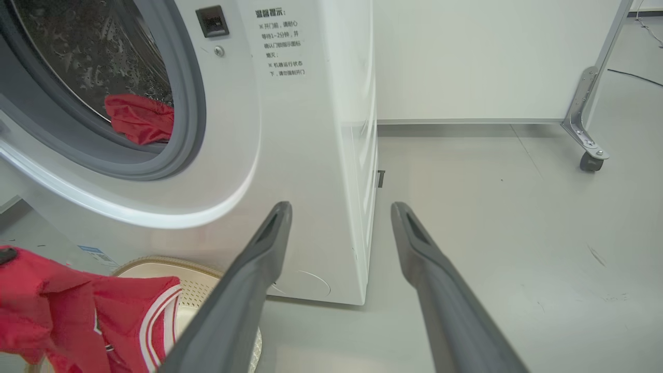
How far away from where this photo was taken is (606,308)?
406 mm

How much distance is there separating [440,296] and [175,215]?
0.402 metres

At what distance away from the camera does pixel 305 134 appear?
0.770ft

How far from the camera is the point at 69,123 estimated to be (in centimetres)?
34.8

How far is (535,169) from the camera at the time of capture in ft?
2.285

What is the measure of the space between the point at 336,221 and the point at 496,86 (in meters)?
0.716

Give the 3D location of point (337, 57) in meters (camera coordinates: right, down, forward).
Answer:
(0.006, -0.123, 0.210)

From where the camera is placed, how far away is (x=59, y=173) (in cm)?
36.7

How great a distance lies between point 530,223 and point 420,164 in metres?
0.331

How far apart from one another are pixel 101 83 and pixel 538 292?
89.5 cm

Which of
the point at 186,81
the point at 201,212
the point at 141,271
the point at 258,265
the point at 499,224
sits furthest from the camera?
the point at 499,224

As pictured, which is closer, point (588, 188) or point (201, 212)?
point (201, 212)

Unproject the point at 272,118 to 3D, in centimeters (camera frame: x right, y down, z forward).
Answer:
(-5.2, -7.8, 22.8)

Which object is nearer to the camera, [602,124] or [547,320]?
[547,320]

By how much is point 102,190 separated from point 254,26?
365mm

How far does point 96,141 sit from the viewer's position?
0.358 meters

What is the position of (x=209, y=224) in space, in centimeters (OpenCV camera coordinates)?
(-17.0, 2.8, 35.2)

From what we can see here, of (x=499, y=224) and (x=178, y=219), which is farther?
(x=499, y=224)

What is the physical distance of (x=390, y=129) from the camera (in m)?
0.988

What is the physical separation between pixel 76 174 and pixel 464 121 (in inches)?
37.11

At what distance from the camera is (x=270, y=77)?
204mm

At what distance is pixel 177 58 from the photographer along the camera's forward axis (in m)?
0.220

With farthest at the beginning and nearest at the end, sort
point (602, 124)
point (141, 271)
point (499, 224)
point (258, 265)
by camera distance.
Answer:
point (602, 124) → point (499, 224) → point (141, 271) → point (258, 265)
